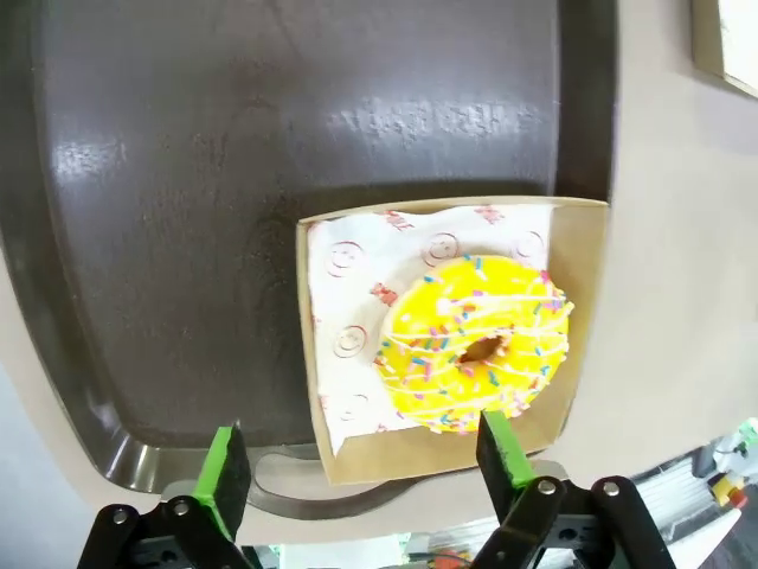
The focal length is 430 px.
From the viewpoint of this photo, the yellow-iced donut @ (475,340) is 7.2 in away.
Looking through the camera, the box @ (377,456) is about 8.7 in away.
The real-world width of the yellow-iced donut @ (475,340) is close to 3.6 in.
